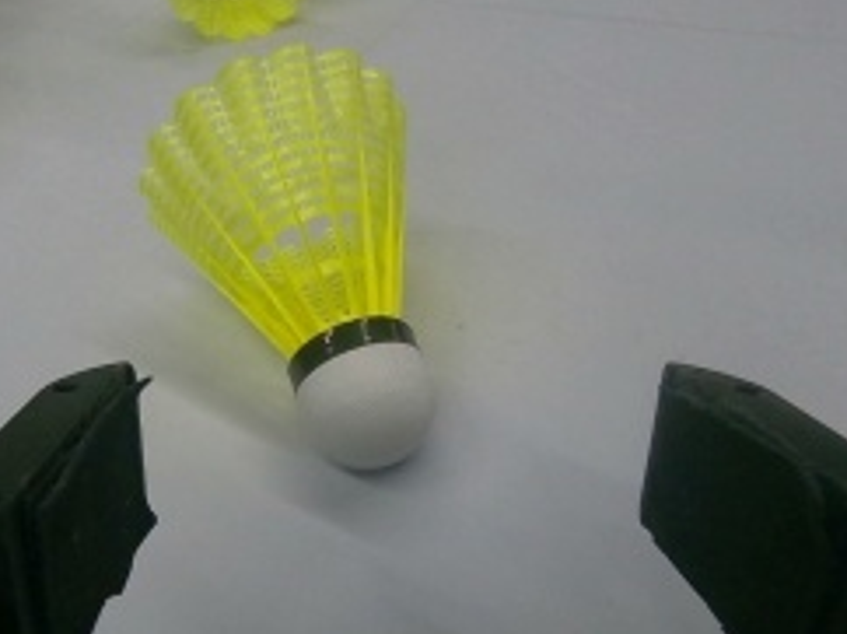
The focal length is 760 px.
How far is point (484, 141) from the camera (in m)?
0.232
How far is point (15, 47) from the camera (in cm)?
33.5
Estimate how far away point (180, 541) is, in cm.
14.8
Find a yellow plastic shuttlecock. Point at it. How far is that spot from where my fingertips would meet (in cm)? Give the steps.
Where the fingertips would meet: at (394, 436), depth ≈ 11.2 cm
Yellow plastic shuttlecock: at (271, 180), depth ≈ 15.2 cm
Ahead = object depth − fingertip depth = 15.2 − 11.2 = 4.0 cm
Right of the fingertips ≈ -2.2 cm
Down from the fingertips ≈ -4.9 cm
Distance = √(ahead² + right² + down²) = √(4.0² + (-2.2)² + (-4.9)²) = 6.7 cm
